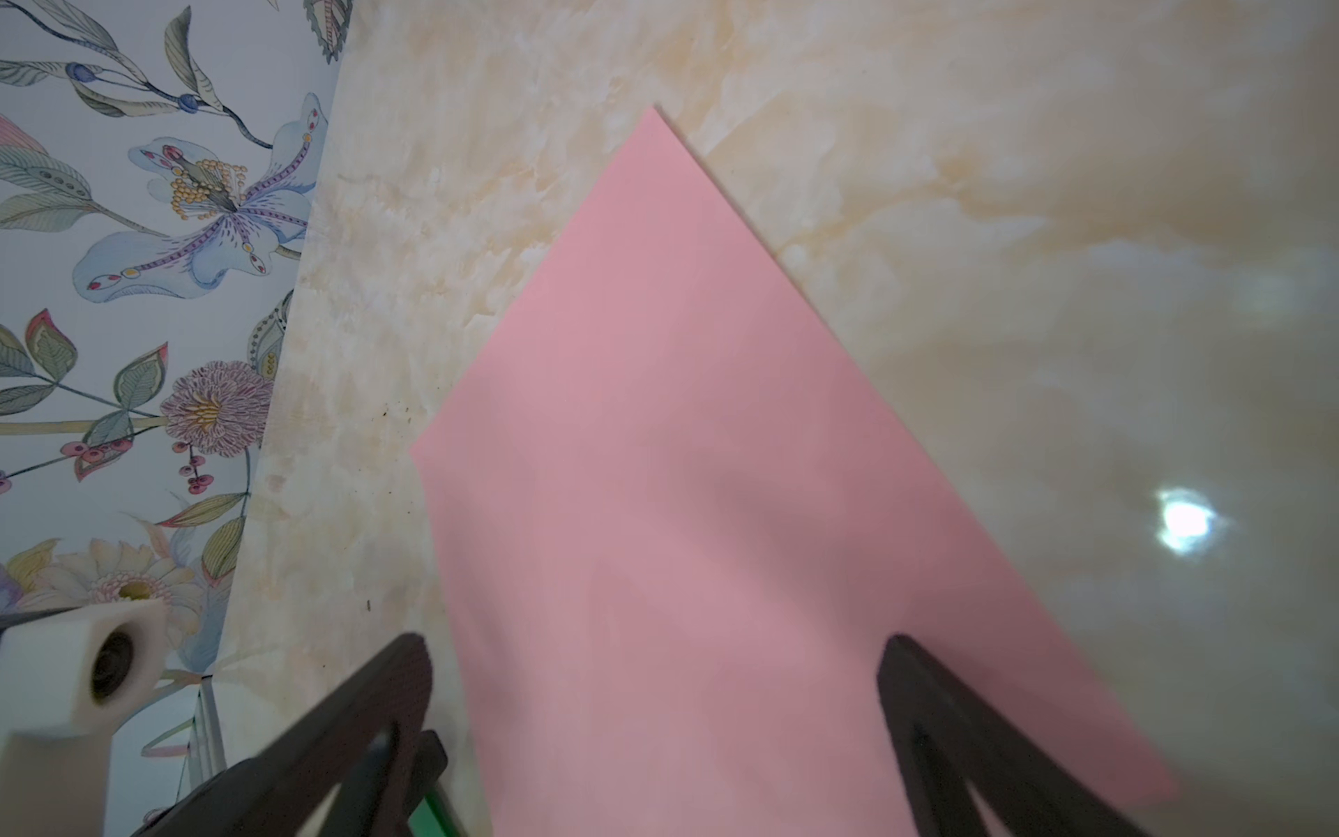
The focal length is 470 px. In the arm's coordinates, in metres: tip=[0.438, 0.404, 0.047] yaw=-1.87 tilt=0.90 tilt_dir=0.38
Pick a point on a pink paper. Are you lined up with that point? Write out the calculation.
Pink paper: at (699, 521)
Where the gripper would land, going straight down: (731, 637)
Offset right in the picture ≈ -0.009 m
Offset up in the picture ≈ 0.026 m
Picture right, in the arm's axes = (cos(yaw), sin(yaw)) = (cos(-1.87), sin(-1.87)) = (-0.295, -0.956)
Picture up, in the arm's axes = (-sin(yaw), cos(yaw)) = (0.956, -0.295)
Move = offset right × picture right + offset up × picture up = -0.009 × (-0.295, -0.956) + 0.026 × (0.956, -0.295) = (0.028, 0.001) m
New position = tip + move = (0.438, 0.404) + (0.028, 0.001) = (0.466, 0.405) m
Distance to move = √(0.028² + 0.001²) = 0.028 m
Lined up (within 0.02 m)? 0.028 ≥ 0.02, so no
